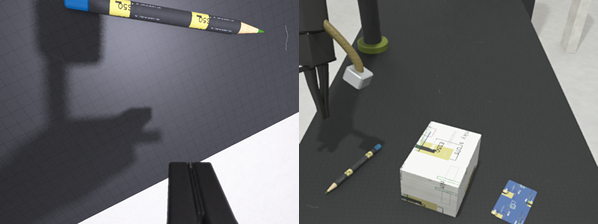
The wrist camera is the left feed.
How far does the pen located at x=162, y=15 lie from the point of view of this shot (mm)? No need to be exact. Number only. 141
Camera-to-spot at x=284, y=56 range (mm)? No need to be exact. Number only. 180
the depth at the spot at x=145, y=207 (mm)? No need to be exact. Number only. 1112
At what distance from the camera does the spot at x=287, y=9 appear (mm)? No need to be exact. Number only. 166
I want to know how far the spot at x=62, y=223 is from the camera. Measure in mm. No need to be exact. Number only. 194
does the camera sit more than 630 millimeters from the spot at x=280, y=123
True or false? True
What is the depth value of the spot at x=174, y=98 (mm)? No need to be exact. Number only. 174
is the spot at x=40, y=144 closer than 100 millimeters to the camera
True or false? False
